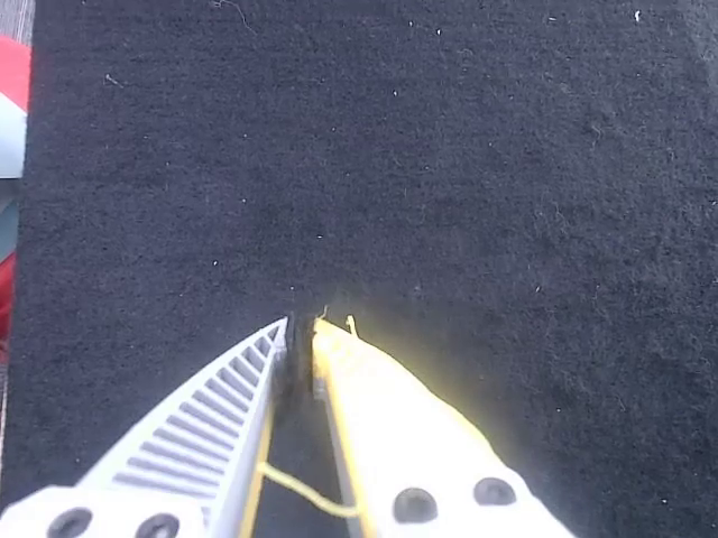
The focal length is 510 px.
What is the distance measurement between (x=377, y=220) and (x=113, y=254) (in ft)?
0.33

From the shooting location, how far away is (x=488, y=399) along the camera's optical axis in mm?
191

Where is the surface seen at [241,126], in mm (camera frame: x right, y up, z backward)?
(-44, 57, -213)

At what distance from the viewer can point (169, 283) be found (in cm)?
18.8

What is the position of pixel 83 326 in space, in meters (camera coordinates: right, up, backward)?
(-0.093, -0.022, -0.180)

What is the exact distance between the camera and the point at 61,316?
0.18 metres

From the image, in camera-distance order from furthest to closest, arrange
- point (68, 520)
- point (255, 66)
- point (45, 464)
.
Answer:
point (255, 66)
point (45, 464)
point (68, 520)

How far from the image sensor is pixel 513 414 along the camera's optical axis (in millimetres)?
191

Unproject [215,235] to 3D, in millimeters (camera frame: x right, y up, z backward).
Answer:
(-50, 10, -196)

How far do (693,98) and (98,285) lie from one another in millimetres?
281

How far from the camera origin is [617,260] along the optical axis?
0.22 meters

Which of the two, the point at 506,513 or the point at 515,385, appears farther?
the point at 515,385

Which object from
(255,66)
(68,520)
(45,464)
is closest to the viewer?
(68,520)

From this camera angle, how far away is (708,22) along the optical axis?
267 millimetres

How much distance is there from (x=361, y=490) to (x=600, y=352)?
15.8cm

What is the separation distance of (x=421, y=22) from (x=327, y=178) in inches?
3.73

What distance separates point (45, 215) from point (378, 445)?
0.17 metres

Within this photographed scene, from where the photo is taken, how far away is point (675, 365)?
0.21 meters

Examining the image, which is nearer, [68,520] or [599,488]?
[68,520]

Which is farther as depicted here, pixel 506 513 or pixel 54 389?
pixel 54 389

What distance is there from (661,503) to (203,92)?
0.24m

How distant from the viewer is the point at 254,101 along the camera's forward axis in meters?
0.22

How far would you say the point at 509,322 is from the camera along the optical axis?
201mm
